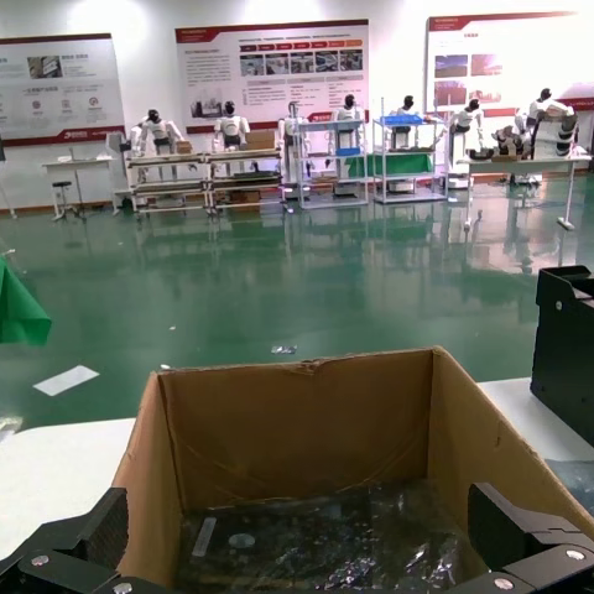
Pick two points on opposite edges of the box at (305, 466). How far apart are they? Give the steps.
Real size ~ 24.2 cm
Edges: (113, 481), (532, 449)
Apparent size = sqrt((532 - 113)**2 + (481 - 449)**2) = 420 px
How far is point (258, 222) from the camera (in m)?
5.803
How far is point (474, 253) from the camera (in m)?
4.132
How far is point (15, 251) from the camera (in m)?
4.911
